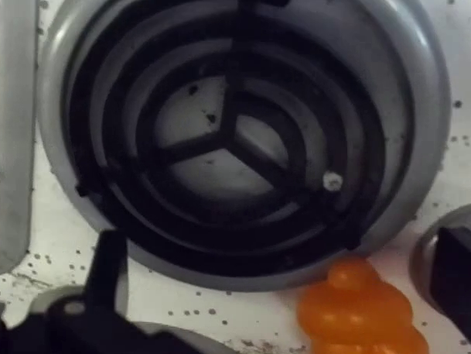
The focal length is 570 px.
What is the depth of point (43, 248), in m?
0.245
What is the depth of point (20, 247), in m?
0.244
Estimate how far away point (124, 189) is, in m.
0.204
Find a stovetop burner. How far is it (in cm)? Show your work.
Location: (257, 233)
Edge pixels: (79, 180), (360, 82)
Size in pixels = √((360 − 79)² + (180 − 82)²) = 298 px
Actual size ≈ 10.1 cm
Depth = focal length × actual size ÷ size in pixels = 570 × 10.1 ÷ 298 = 19.3 cm
